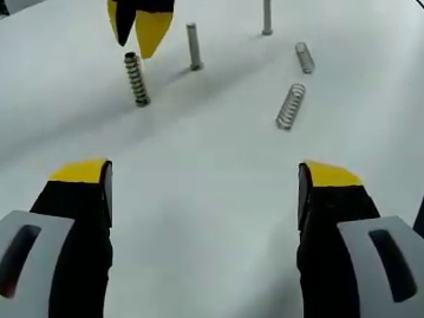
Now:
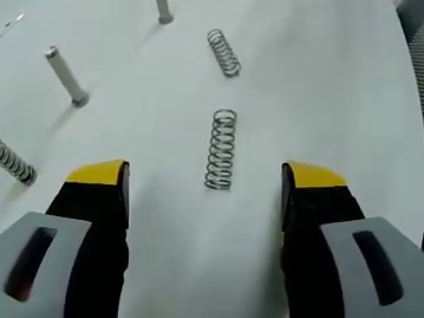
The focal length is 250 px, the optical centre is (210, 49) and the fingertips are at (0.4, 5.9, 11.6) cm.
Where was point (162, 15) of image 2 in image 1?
[265, 29]
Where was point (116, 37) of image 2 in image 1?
[227, 36]
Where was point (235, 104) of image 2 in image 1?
[307, 86]
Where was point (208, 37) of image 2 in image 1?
[296, 46]
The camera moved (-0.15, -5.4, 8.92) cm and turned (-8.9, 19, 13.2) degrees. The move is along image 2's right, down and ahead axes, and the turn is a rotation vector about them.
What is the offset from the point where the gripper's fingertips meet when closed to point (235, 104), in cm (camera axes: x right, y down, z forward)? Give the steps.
Match in image 1: (307, 86)
Lens distortion: small
With the camera's turn undone = (307, 86) rotated by (8.9, -19, -13.2) degrees = (221, 33)
Parallax in y = 33 - 104 = -71 px
Pixels from centre = 33 - 49 = -16 px
Depth = (focal length * move down - pixels from centre * move ahead) / parallax = (250 * (-5.4) - (-16) * 8.92) / (-71) = (-1350 - (-142.72)) / (-71) = -1207.28 / (-71) = 17.0 cm
Right of the camera = (x - centre x) * depth / focal length = (235 - 210) * 17.0 / 250 = 1.7 cm
Down from the camera = (y - centre y) * depth / focal length = (104 - 49) * 17.0 / 250 = 3.7 cm
From the fingertips = (right, down, depth) - fingertips = (1.7, 3.7, 17.0) - (0.4, 5.9, 11.6) = (1.3, -2.2, 5.4) cm
If I closed now, would that point be between the fingertips? no
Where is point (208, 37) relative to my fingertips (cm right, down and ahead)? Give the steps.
Match in image 1: (296, 46)
Lens distortion: small
With the camera's turn undone = (296, 46) rotated by (8.9, -19, -13.2) degrees = (204, -2)
Parallax in y = -2 - 37 = -39 px
Pixels from centre = -2 - 49 = -51 px
Depth = (focal length * move down - pixels from centre * move ahead) / parallax = (250 * (-5.4) - (-51) * 8.92) / (-39) = (-1350 - (-454.92)) / (-39) = -895.08 / (-39) = 23.0 cm
Right of the camera = (x - centre x) * depth / focal length = (208 - 210) * 23.0 / 250 = -0.2 cm
Down from the camera = (y - centre y) * depth / focal length = (37 - 49) * 23.0 / 250 = -1.1 cm
From the fingertips = (right, down, depth) - fingertips = (-0.2, -1.1, 23.0) - (0.4, 5.9, 11.6) = (-0.6, -7.0, 11.4) cm
If I closed now, would that point be between the fingertips? no
